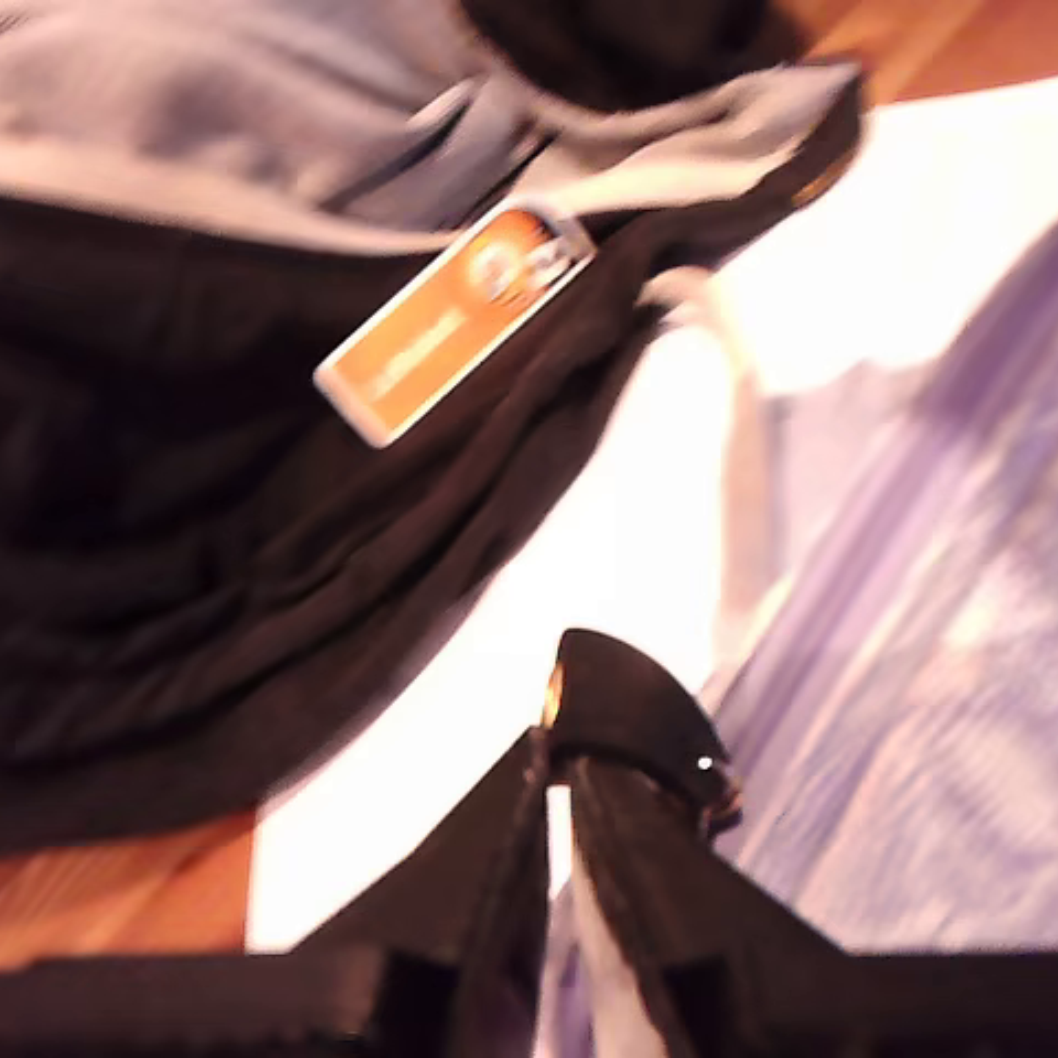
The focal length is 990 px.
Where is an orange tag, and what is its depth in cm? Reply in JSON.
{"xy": [516, 258], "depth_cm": 34.6}
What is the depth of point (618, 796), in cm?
10.8
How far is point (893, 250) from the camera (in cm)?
30.6
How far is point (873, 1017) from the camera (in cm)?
5.3
